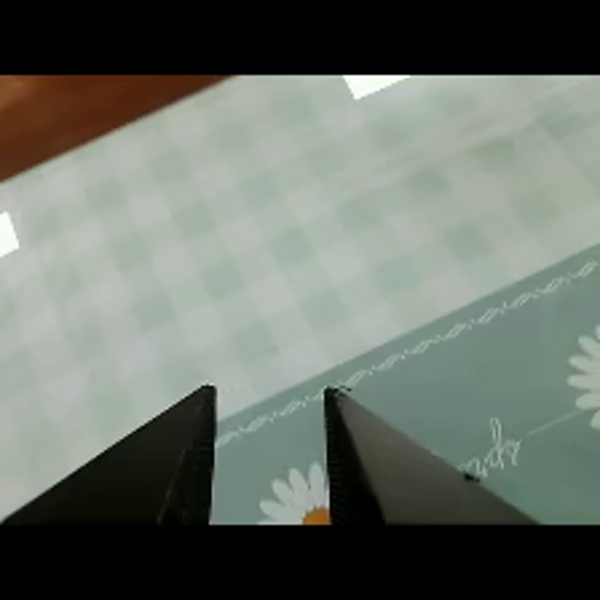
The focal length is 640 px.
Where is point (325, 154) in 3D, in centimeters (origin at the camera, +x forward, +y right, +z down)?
(69.1, 4.9, -16.8)

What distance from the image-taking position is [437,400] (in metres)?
0.593

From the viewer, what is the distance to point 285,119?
712mm

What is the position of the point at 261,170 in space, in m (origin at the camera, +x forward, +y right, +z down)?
(0.695, -0.020, -0.152)

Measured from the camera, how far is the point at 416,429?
588 millimetres

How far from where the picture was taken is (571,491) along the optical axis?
55.6 cm

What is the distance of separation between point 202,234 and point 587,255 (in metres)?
0.383

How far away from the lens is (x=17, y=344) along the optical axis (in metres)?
0.667

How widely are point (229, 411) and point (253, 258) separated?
159 mm

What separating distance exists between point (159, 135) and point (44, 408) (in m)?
0.323

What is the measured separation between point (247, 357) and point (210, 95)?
31.4 cm

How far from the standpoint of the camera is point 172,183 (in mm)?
703

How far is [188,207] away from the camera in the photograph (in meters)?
0.691

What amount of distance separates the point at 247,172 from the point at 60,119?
0.240 m

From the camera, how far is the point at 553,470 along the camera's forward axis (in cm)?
56.3

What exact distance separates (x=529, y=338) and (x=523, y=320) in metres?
0.019

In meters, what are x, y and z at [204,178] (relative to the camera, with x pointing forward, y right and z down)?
(0.700, -0.081, -0.144)

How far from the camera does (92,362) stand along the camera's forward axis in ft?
2.129
